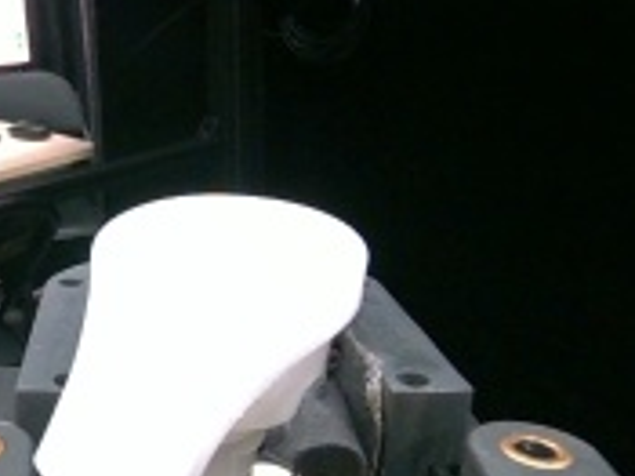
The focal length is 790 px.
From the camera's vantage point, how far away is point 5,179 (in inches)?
50.65

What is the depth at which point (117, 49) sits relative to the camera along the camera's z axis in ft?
4.358

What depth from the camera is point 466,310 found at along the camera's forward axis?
139.7 cm

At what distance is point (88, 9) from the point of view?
126.8cm

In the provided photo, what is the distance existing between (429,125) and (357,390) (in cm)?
128.1

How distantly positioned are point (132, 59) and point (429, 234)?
0.589 m

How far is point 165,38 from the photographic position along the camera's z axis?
4.616ft

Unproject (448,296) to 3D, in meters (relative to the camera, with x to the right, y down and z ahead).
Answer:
(0.211, 0.100, 1.411)

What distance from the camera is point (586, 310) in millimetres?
1276

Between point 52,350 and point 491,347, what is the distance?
1348 mm

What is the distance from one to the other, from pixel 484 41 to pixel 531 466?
1234 millimetres

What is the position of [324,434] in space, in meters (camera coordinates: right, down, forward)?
(0.001, 0.021, 0.087)

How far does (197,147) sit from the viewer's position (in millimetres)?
1469

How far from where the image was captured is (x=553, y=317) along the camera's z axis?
51.50 inches

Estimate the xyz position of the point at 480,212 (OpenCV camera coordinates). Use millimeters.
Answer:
(246, -38, 1333)

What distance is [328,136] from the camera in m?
1.471

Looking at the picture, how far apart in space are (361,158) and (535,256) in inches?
13.13

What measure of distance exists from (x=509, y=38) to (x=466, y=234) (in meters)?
0.308
